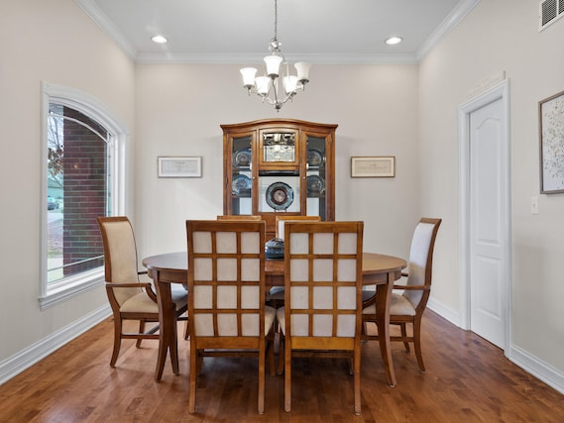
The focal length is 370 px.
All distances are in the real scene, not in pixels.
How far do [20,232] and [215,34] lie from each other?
2.58 m

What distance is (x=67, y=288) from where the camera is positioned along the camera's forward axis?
2972 mm

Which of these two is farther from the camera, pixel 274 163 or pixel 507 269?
pixel 274 163

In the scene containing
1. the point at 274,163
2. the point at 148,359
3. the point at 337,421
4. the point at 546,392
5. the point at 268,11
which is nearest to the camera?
the point at 337,421

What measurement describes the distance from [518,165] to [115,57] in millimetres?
3767

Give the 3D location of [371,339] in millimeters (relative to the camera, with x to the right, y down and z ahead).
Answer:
(544, 780, 2294)

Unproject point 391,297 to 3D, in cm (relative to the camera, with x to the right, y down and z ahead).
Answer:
(66, 52, 228)

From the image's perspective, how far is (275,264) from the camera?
2236 mm

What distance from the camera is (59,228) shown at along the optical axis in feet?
10.0

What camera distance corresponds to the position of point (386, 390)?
7.02 ft

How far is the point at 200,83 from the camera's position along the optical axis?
4.36 metres

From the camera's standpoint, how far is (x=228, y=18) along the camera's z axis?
11.3 ft

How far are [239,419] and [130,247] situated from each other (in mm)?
1448

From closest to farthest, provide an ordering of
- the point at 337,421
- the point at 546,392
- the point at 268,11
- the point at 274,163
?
the point at 337,421 < the point at 546,392 < the point at 268,11 < the point at 274,163

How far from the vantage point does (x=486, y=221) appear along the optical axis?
121 inches

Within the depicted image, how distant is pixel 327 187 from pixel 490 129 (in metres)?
1.58

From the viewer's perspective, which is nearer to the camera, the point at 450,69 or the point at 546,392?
the point at 546,392

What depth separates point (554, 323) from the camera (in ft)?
7.31

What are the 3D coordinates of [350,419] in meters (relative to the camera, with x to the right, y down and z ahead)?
(0.33, 1.01, 1.82)

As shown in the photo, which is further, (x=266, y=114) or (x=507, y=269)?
(x=266, y=114)

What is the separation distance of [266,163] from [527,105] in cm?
230

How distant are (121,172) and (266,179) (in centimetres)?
161

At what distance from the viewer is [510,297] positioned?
2639mm
